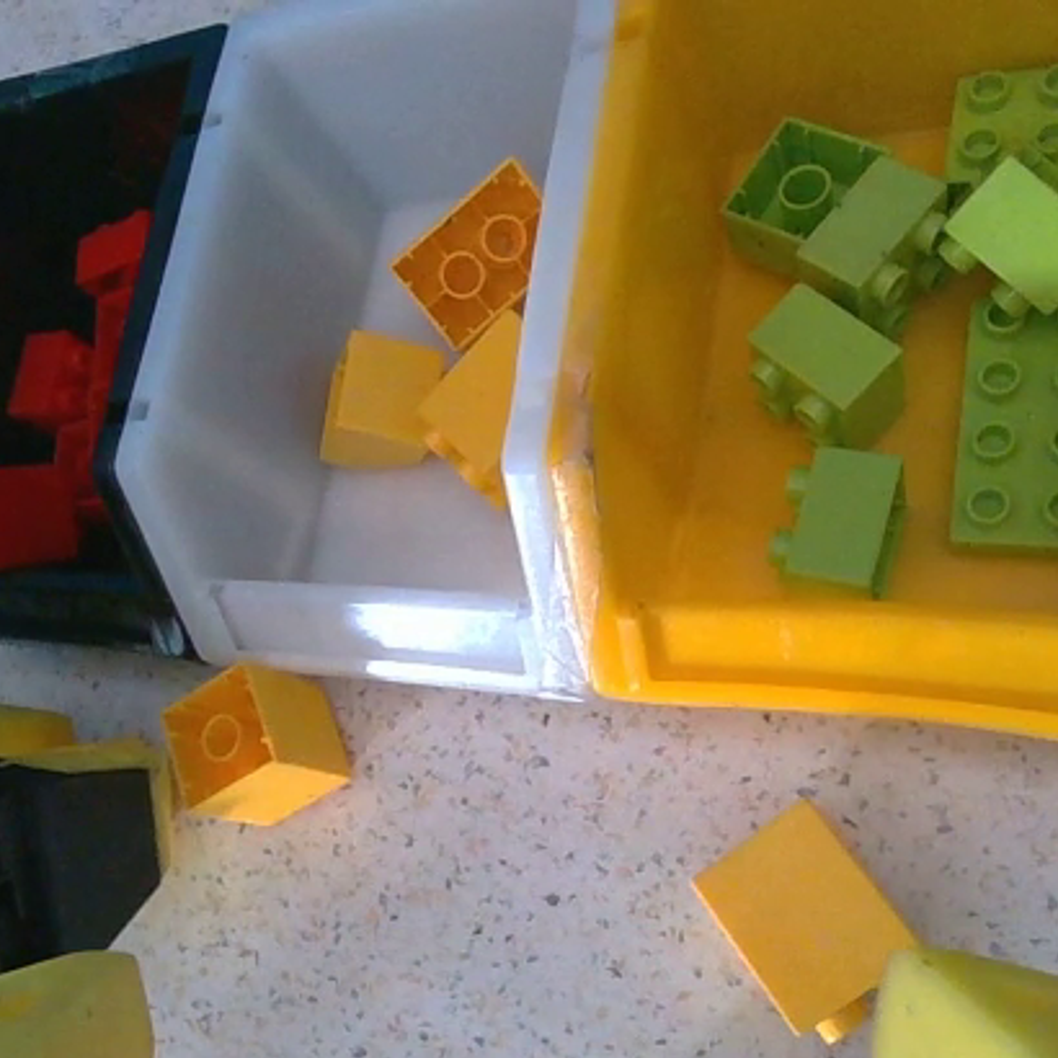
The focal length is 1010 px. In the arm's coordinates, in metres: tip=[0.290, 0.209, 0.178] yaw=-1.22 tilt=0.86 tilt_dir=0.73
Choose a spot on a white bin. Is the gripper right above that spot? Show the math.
White bin: at (310, 156)
Going straight down, the gripper lands at: (766, 980)
Offset right in the image ≈ -0.110 m
Offset up in the image ≈ 0.240 m
Image right, in the arm's axes = (cos(yaw), sin(yaw)) = (cos(-1.22), sin(-1.22)) = (0.344, -0.939)
Image up, in the arm's axes = (-sin(yaw), cos(yaw)) = (0.939, 0.344)
Move = offset right × image right + offset up × image up = -0.110 × (0.344, -0.939) + 0.240 × (0.939, 0.344) = (0.188, 0.186) m
Target = tip + move = (0.290, 0.209) + (0.188, 0.186) = (0.478, 0.395) m
Distance to move = √(0.188² + 0.186²) = 0.264 m
Lined up (within 0.02 m)? 0.264 ≥ 0.02, so no
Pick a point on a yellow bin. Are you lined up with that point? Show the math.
Yellow bin: at (659, 388)
Going straight down, the gripper lands at: (766, 980)
Offset right in the image ≈ -0.010 m
Offset up in the image ≈ 0.136 m
Image right, in the arm's axes = (cos(yaw), sin(yaw)) = (cos(-1.22), sin(-1.22)) = (0.344, -0.939)
Image up, in the arm's axes = (-sin(yaw), cos(yaw)) = (0.939, 0.344)
Move = offset right × image right + offset up × image up = -0.010 × (0.344, -0.939) + 0.136 × (0.939, 0.344) = (0.124, 0.056) m
Target = tip + move = (0.290, 0.209) + (0.124, 0.056) = (0.414, 0.265) m
Distance to move = √(0.124² + 0.056²) = 0.136 m
Lined up (within 0.02 m)? 0.136 ≥ 0.02, so no
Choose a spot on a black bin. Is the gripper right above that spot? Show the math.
Black bin: at (1, 233)
Going straight down, the gripper lands at: (766, 980)
Offset right in the image ≈ -0.231 m
Offset up in the image ≈ 0.247 m
Image right, in the arm's axes = (cos(yaw), sin(yaw)) = (cos(-1.22), sin(-1.22)) = (0.344, -0.939)
Image up, in the arm's axes = (-sin(yaw), cos(yaw)) = (0.939, 0.344)
Move = offset right × image right + offset up × image up = -0.231 × (0.344, -0.939) + 0.247 × (0.939, 0.344) = (0.152, 0.302) m
Target = tip + move = (0.290, 0.209) + (0.152, 0.302) = (0.442, 0.511) m
Distance to move = √(0.152² + 0.302²) = 0.338 m
Lined up (within 0.02 m)? 0.338 ≥ 0.02, so no
